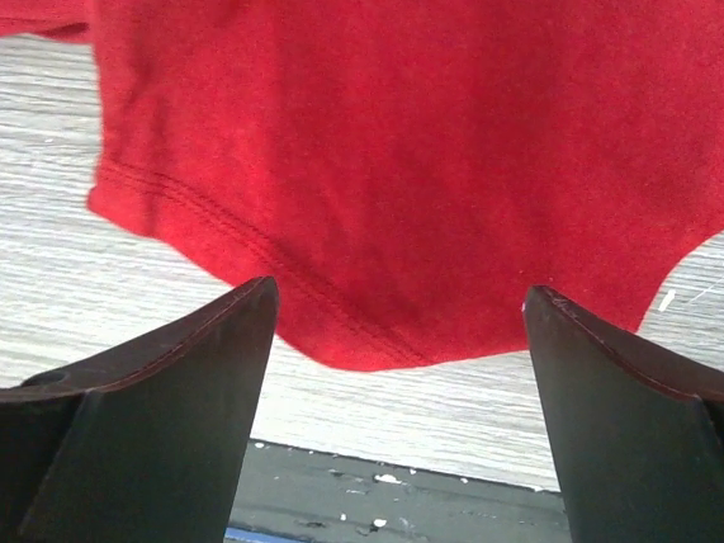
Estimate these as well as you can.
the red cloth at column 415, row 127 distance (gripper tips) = 54 millimeters.
